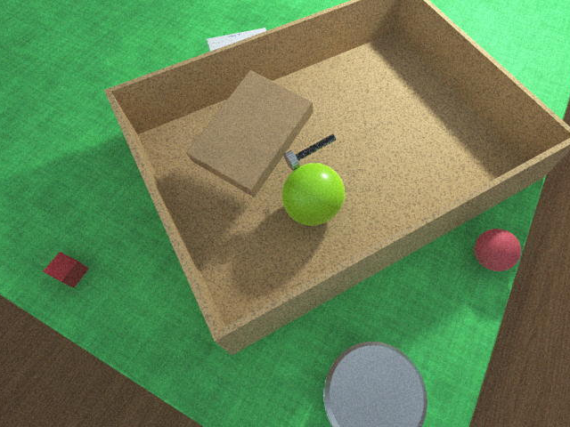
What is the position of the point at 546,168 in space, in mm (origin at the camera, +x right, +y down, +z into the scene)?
(285, -49, 406)

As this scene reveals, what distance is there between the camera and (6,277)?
0.423 m

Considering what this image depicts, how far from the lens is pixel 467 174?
0.444 meters

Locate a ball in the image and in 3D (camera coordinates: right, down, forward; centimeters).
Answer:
(497, 250), at (20.4, 3.5, 36.1)

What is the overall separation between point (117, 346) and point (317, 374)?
0.190 metres

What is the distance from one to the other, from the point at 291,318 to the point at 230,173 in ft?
0.494

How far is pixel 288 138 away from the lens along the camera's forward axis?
1.263 ft

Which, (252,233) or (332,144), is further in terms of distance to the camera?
(332,144)

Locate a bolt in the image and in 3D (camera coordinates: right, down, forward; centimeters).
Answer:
[295, 157], at (1.1, -5.5, 38.7)

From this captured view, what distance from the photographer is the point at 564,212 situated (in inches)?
46.96

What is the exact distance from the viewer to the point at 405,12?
0.525 meters

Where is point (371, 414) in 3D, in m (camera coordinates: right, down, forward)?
(0.070, 0.161, 0.309)

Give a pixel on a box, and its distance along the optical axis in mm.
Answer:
[251,132], 388 mm

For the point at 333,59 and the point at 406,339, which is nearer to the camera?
the point at 406,339

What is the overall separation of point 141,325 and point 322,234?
20.1cm

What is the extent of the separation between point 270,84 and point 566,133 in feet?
1.012

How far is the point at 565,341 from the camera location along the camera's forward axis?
3.331 feet

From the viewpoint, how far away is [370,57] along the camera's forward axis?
542mm

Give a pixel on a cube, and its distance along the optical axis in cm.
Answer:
(66, 269), 39.7 cm

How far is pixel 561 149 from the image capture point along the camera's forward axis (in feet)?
1.208

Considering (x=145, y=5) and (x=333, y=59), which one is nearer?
(x=333, y=59)
